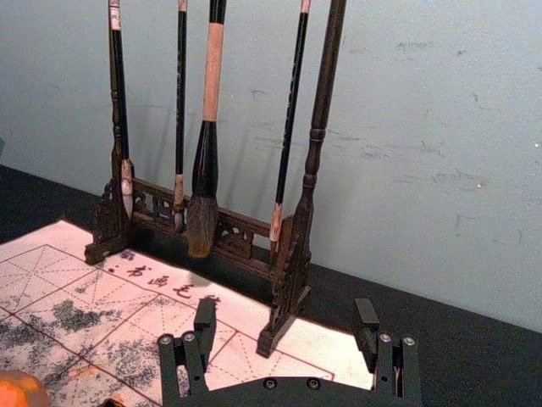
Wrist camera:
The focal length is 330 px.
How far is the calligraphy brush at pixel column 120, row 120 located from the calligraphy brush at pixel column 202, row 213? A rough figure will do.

Approx. 14 centimeters.

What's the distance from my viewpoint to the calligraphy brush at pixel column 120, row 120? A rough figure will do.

Approx. 36 centimeters.

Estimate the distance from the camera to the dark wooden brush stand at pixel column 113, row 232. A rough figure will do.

Approx. 43 centimeters.

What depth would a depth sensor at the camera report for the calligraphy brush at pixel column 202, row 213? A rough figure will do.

Approx. 33 centimeters.

